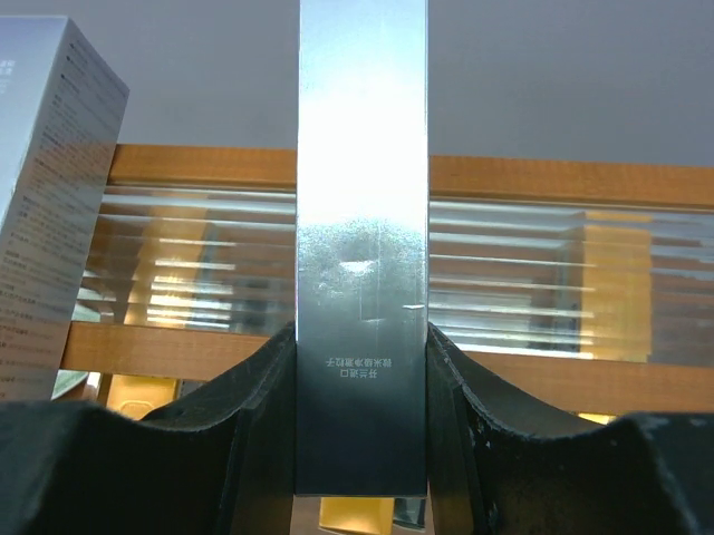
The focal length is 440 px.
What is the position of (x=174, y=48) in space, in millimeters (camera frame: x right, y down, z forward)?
(-148, -176, 337)

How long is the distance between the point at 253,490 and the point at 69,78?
0.17m

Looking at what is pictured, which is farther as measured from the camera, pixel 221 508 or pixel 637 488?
pixel 221 508

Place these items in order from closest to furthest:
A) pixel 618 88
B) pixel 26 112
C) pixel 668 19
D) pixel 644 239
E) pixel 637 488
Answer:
pixel 637 488 → pixel 26 112 → pixel 644 239 → pixel 668 19 → pixel 618 88

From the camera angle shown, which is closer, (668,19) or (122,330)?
(122,330)

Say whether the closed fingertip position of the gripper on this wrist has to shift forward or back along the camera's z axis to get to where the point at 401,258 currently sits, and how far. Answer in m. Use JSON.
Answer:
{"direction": "back", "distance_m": 0.027}

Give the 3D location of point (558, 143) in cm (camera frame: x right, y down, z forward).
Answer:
(16.1, -11.0, 36.5)

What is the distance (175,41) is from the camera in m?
0.33

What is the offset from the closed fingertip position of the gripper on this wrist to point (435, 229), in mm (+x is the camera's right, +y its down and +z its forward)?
(32, -38, 42)

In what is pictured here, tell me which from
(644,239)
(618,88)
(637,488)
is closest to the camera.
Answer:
(637,488)

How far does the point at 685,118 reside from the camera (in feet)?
1.06

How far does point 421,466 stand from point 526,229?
115 mm

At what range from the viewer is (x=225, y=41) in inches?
12.75

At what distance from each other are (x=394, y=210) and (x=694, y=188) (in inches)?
5.62

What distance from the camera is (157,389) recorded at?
0.25m

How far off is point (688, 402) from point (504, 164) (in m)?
0.12

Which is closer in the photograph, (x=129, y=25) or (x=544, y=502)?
(x=544, y=502)

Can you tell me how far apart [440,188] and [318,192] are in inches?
3.05

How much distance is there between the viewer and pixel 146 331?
0.18 meters

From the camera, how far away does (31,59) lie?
0.530 feet

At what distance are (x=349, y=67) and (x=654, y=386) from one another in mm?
154

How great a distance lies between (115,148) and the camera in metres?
0.20

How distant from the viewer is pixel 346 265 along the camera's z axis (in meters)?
0.12

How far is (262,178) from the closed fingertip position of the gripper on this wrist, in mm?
84

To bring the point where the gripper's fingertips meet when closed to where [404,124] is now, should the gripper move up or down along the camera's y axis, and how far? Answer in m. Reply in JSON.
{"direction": "up", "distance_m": 0.061}

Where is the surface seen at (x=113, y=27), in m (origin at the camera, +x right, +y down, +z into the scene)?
(-0.190, -0.186, 0.326)

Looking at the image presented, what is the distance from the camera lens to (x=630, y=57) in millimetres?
281
